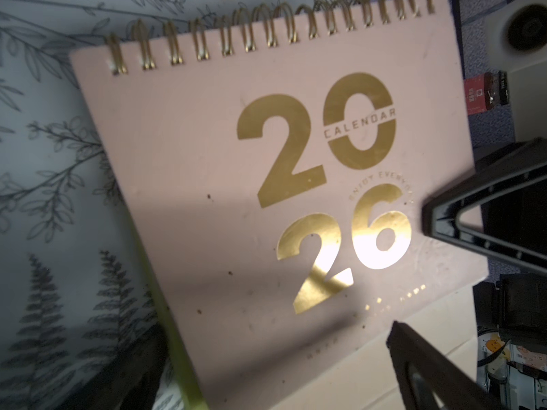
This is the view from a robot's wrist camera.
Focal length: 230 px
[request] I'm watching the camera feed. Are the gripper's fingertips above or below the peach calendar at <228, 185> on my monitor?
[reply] below
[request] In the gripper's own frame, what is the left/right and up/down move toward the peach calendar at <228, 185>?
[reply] 2cm left, then 6cm up
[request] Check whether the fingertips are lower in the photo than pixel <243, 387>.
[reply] no
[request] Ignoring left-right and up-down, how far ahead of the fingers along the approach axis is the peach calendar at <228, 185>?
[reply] 1cm
